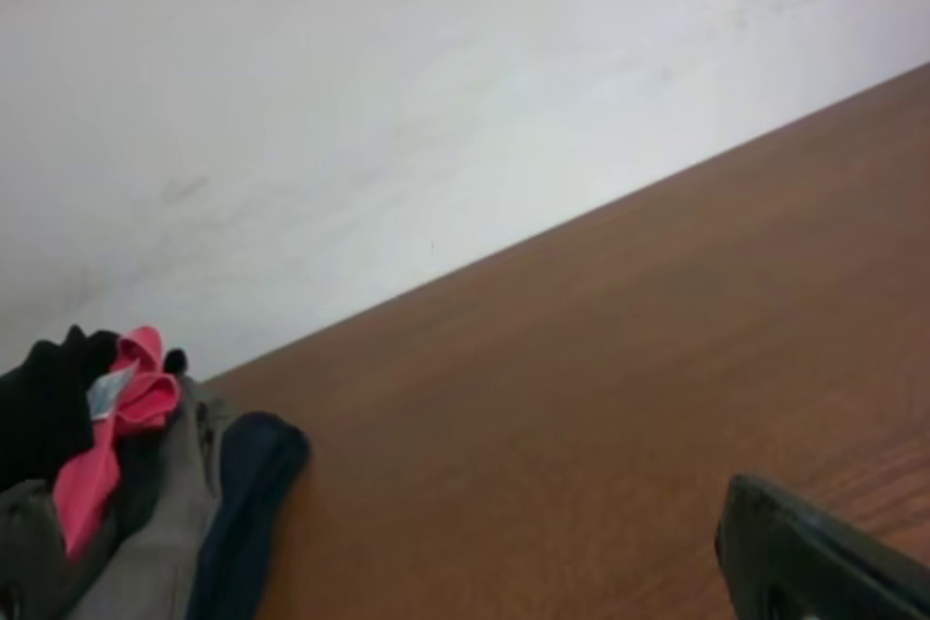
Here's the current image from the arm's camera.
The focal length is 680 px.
Seen from the wrist camera, the black garment at (x=264, y=449) is offset from the fingertips by 8.4 cm left.
In the pointing direction, the distance still to close between the jaws and the black garment at (x=264, y=449) is 27.4 cm.
